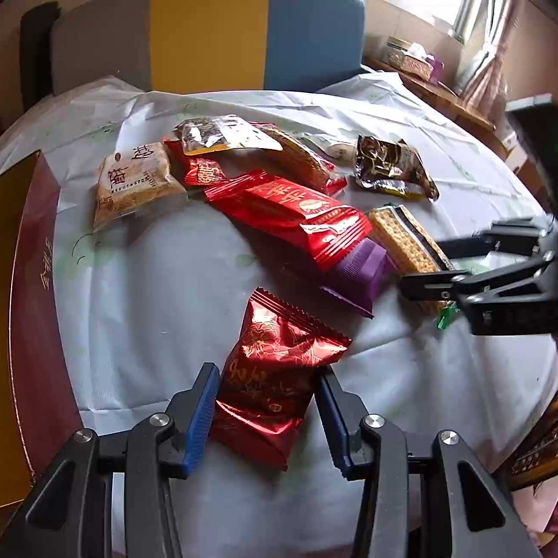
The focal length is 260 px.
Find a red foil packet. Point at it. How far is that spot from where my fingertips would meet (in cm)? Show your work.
Where the fingertips would meet: pixel (265, 368), depth ≈ 13.1 cm
Red foil packet: pixel (271, 368), depth ≈ 10.2 cm
Ahead = object depth − fingertip depth = 10.2 − 13.1 = -2.9 cm
Right of the fingertips ≈ 0.2 cm
Down from the fingertips ≈ -0.7 cm
Total distance = √(ahead² + right² + down²) = √((-2.9)² + 0.2² + (-0.7)²) = 3.0 cm
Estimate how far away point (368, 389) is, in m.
0.135
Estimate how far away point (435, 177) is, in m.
0.271
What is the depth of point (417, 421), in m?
0.127
